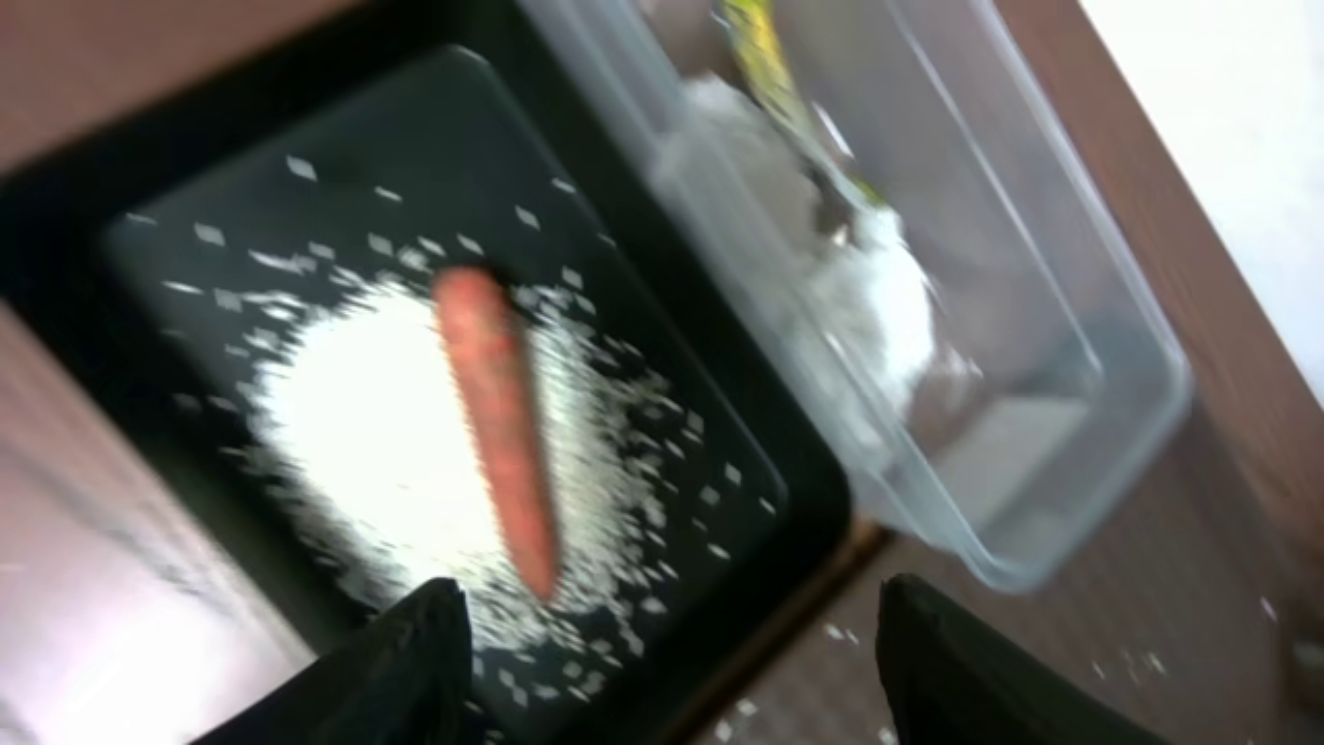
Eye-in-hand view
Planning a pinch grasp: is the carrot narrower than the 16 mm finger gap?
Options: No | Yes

No

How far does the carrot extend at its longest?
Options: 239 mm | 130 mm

130 mm

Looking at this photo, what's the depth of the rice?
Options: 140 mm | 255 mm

255 mm

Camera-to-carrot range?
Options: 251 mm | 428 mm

251 mm

